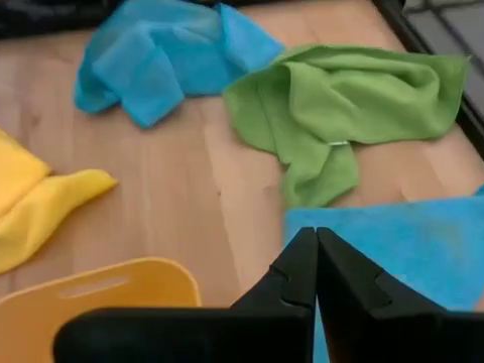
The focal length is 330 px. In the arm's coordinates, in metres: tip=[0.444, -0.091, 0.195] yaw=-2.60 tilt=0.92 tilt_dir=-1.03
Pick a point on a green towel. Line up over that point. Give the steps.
Green towel: at (338, 95)
Going straight down, the gripper lands at: (298, 326)
Offset right in the image ≈ 0.044 m
Offset up in the image ≈ 0.224 m
Image right, in the arm's axes = (cos(yaw), sin(yaw)) = (cos(-2.60), sin(-2.60)) = (-0.857, -0.516)
Image up, in the arm's axes = (-sin(yaw), cos(yaw)) = (0.516, -0.857)
Move = offset right × image right + offset up × image up = 0.044 × (-0.857, -0.516) + 0.224 × (0.516, -0.857) = (0.078, -0.215) m
Target = tip + move = (0.444, -0.091) + (0.078, -0.215) = (0.522, -0.306) m
Distance to move = √(0.078² + (-0.215)²) = 0.229 m
Already lined up (within 0.02 m)? 0.229 ≥ 0.02, so no
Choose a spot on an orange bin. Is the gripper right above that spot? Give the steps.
Orange bin: at (8, 336)
Going straight down, the gripper lands at: (298, 326)
Offset right in the image ≈ -0.192 m
Offset up in the image ≈ -0.016 m
Image right, in the arm's axes = (cos(yaw), sin(yaw)) = (cos(-2.60), sin(-2.60)) = (-0.857, -0.516)
Image up, in the arm's axes = (-sin(yaw), cos(yaw)) = (0.516, -0.857)
Move = offset right × image right + offset up × image up = -0.192 × (-0.857, -0.516) + (-0.016) × (0.516, -0.857) = (0.156, 0.113) m
Target = tip + move = (0.444, -0.091) + (0.156, 0.113) = (0.600, 0.022) m
Distance to move = √(0.156² + 0.113²) = 0.193 m
Lined up (within 0.02 m)? 0.193 ≥ 0.02, so no
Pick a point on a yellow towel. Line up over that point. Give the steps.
Yellow towel: at (19, 202)
Going straight down, the gripper lands at: (298, 326)
Offset right in the image ≈ -0.249 m
Offset up in the image ≈ 0.094 m
Image right, in the arm's axes = (cos(yaw), sin(yaw)) = (cos(-2.60), sin(-2.60)) = (-0.857, -0.516)
Image up, in the arm's axes = (-sin(yaw), cos(yaw)) = (0.516, -0.857)
Move = offset right × image right + offset up × image up = -0.249 × (-0.857, -0.516) + 0.094 × (0.516, -0.857) = (0.262, 0.048) m
Target = tip + move = (0.444, -0.091) + (0.262, 0.048) = (0.706, -0.043) m
Distance to move = √(0.262² + 0.048²) = 0.266 m
Already lined up (within 0.02 m)? 0.266 ≥ 0.02, so no
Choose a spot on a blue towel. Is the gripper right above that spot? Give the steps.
Blue towel: at (171, 48)
Going straight down, the gripper lands at: (298, 326)
Offset right in the image ≈ -0.144 m
Offset up in the image ≈ 0.284 m
Image right, in the arm's axes = (cos(yaw), sin(yaw)) = (cos(-2.60), sin(-2.60)) = (-0.857, -0.516)
Image up, in the arm's axes = (-sin(yaw), cos(yaw)) = (0.516, -0.857)
Move = offset right × image right + offset up × image up = -0.144 × (-0.857, -0.516) + 0.284 × (0.516, -0.857) = (0.270, -0.169) m
Target = tip + move = (0.444, -0.091) + (0.270, -0.169) = (0.714, -0.260) m
Distance to move = √(0.270² + (-0.169)²) = 0.319 m
Lined up (within 0.02 m)? 0.319 ≥ 0.02, so no
